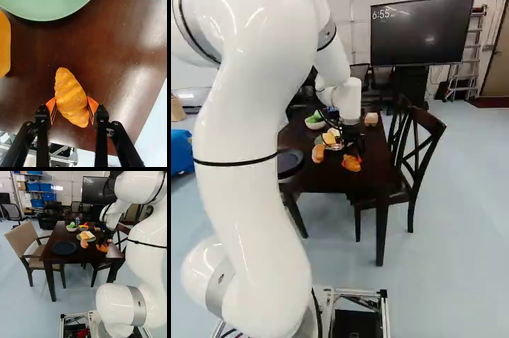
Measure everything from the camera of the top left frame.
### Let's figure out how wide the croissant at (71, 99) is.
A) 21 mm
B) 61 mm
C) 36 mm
B)

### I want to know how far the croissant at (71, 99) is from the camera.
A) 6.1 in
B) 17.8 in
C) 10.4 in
A)

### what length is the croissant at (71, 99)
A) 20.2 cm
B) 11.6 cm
B)

